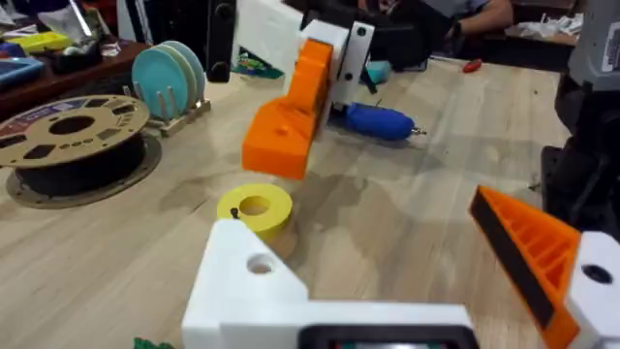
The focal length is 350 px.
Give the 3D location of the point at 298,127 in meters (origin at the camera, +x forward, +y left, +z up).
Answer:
(0.213, 0.005, 0.030)

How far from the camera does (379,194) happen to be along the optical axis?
457 millimetres

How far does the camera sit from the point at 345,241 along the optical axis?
39.0cm

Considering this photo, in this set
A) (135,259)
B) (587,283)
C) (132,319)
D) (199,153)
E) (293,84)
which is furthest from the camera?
(199,153)

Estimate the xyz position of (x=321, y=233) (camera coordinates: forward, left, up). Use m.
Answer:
(0.401, -0.016, -0.063)

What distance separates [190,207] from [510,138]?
50.2cm

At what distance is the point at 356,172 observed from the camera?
49.8 cm

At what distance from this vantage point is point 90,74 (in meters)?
1.153

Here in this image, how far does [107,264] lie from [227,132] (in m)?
0.292

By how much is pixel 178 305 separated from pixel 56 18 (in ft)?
5.075

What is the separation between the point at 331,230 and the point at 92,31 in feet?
4.690

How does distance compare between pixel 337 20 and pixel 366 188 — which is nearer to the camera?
pixel 337 20

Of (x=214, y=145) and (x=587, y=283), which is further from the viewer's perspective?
(x=214, y=145)

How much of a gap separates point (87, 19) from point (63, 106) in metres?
1.090

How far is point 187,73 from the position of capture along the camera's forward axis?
58.3cm

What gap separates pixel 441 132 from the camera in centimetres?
58.7

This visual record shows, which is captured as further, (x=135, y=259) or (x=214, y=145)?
(x=214, y=145)

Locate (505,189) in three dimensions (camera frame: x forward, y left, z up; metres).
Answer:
(0.463, -0.260, -0.015)

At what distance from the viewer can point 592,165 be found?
0.385 metres

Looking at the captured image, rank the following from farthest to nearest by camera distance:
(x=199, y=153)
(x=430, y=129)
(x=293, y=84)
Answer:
1. (x=430, y=129)
2. (x=199, y=153)
3. (x=293, y=84)

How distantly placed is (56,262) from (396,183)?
0.406 meters

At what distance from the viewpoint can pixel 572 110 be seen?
0.368 meters

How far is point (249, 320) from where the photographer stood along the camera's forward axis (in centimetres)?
10.0
